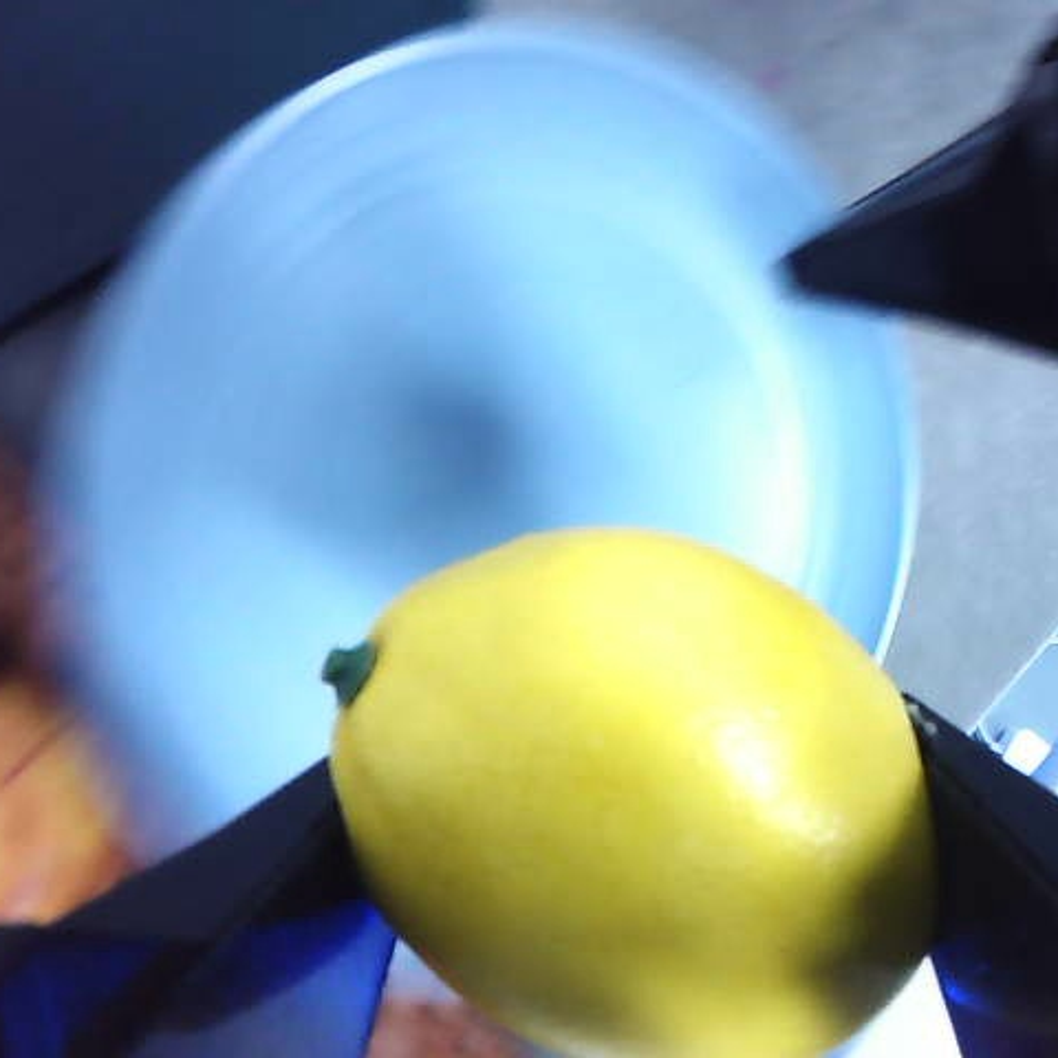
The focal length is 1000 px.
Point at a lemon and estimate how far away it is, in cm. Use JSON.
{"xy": [635, 790], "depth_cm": 8.6}
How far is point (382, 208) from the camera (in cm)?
23.1
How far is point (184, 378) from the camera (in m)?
0.226
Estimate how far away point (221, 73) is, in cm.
34.8
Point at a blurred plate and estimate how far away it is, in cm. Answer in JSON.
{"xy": [488, 397], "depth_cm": 25.0}
